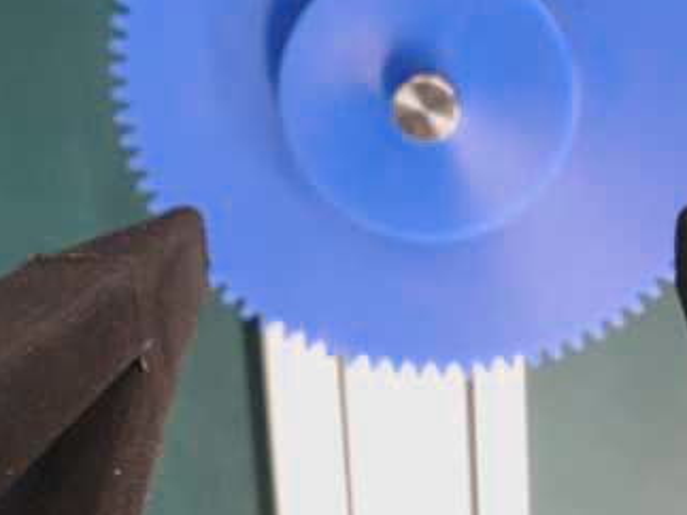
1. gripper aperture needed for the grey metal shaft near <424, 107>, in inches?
approximately 0.5 in
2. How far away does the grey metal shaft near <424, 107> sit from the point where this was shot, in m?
approximately 0.250 m
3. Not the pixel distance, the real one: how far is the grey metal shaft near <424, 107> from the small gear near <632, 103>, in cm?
approximately 4.2 cm
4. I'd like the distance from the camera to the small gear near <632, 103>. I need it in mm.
approximately 263 mm
